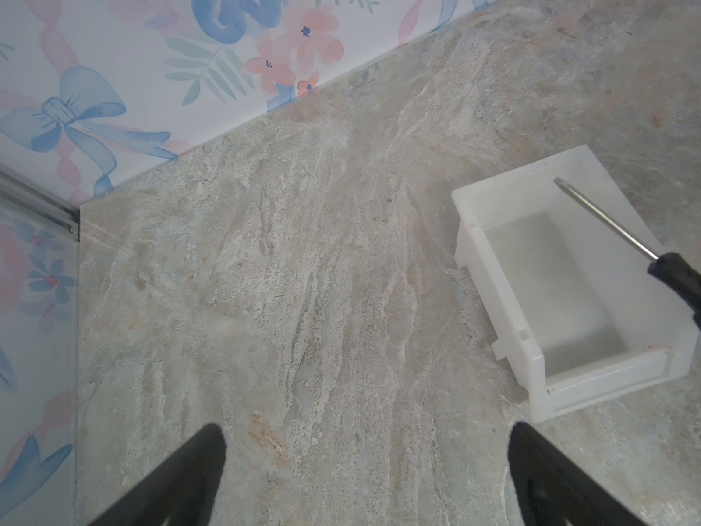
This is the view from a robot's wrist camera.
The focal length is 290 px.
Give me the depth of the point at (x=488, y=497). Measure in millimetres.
228
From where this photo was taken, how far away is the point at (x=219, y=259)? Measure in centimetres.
37
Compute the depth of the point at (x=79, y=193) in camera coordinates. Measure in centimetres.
46
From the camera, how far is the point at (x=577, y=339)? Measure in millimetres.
254
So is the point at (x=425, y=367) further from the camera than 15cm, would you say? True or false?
true
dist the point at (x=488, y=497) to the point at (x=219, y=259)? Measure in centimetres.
35
